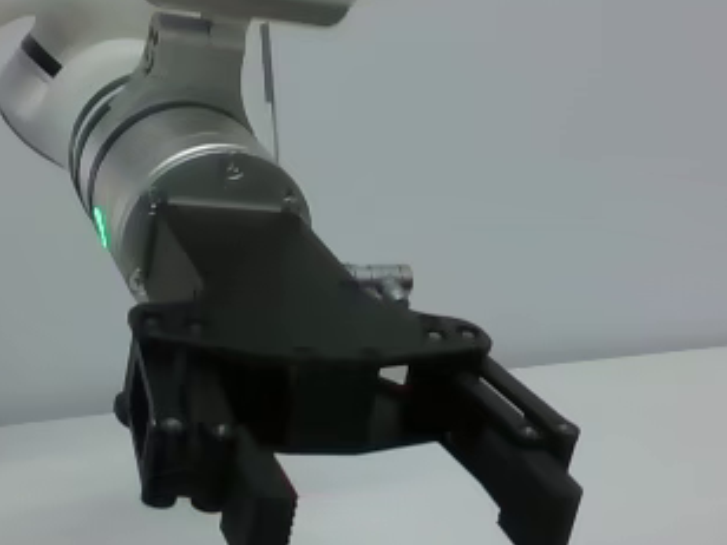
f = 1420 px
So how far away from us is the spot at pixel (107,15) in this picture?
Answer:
The depth is 54.7cm.
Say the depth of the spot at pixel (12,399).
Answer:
Roughly 84.7cm.
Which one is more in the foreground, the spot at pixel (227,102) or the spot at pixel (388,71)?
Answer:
That would be the spot at pixel (227,102).
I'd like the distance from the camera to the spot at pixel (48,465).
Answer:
About 78.1cm from the camera.
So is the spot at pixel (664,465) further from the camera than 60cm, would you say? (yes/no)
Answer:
Yes.
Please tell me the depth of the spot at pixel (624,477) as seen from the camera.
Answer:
That's 73.0cm.
